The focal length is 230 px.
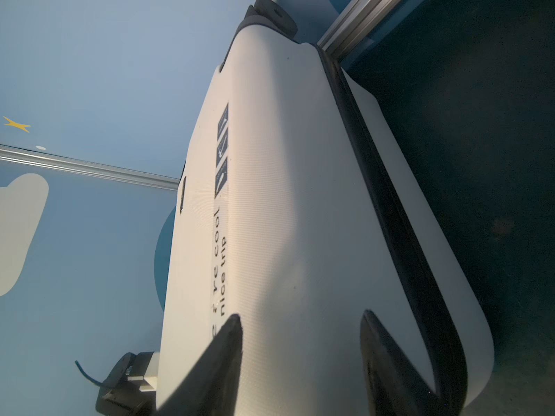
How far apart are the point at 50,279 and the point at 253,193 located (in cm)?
86.5

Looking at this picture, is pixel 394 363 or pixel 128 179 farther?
pixel 128 179

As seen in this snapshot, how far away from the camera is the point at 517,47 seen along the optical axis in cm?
18.6

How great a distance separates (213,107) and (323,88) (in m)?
0.121

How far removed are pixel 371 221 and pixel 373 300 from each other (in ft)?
0.138

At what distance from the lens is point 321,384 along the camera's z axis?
0.306 ft

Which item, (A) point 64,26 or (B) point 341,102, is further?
(A) point 64,26

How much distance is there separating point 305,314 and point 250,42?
20.6cm

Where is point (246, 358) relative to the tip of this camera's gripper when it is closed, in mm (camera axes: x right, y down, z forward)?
(-19, 15, 8)

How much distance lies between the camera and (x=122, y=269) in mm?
795

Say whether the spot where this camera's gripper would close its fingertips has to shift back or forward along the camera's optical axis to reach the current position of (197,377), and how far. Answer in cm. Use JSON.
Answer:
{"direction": "back", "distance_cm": 2.9}

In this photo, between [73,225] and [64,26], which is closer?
[64,26]

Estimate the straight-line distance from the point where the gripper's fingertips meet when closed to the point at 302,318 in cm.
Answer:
0.6

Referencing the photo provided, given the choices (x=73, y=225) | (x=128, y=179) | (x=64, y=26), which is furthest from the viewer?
(x=128, y=179)

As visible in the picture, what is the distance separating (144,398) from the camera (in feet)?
1.361

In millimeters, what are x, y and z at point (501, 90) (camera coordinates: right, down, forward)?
(207, -102, 193)

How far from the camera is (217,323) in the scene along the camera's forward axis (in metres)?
0.132

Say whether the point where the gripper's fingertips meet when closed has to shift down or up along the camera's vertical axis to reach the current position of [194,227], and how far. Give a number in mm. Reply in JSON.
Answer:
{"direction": "up", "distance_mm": 29}

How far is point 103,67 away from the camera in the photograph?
43.6cm

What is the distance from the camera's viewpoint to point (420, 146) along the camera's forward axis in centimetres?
25.6

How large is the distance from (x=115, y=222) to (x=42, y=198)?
18.5 cm

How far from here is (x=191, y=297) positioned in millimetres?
193

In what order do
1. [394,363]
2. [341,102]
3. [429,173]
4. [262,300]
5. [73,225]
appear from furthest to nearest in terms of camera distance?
[73,225] > [429,173] > [341,102] > [262,300] > [394,363]

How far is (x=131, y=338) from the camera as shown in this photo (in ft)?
2.567

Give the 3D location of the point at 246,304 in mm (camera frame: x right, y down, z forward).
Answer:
(-14, 42, 113)

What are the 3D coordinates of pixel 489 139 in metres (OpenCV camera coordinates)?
(0.198, -0.060, 0.198)

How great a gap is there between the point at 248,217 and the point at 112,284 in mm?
841
